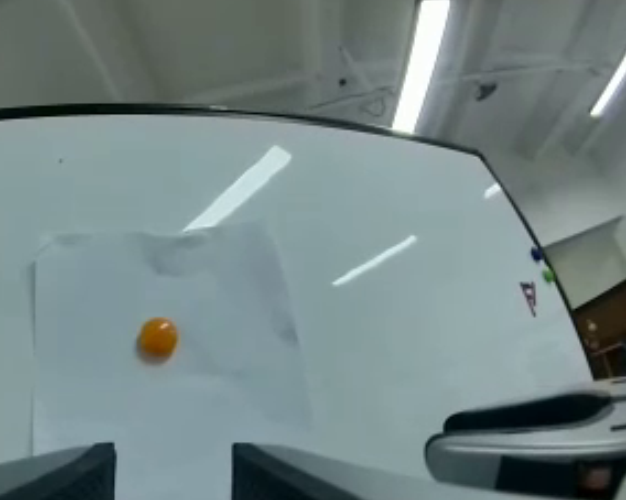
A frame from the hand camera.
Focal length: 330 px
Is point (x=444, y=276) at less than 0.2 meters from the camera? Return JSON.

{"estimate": false}

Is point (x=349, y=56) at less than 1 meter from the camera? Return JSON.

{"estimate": false}

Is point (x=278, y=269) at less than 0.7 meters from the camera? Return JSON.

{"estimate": true}

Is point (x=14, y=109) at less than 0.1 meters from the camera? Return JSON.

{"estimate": false}

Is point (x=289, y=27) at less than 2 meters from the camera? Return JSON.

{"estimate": false}

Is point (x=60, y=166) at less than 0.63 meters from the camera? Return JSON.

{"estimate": true}

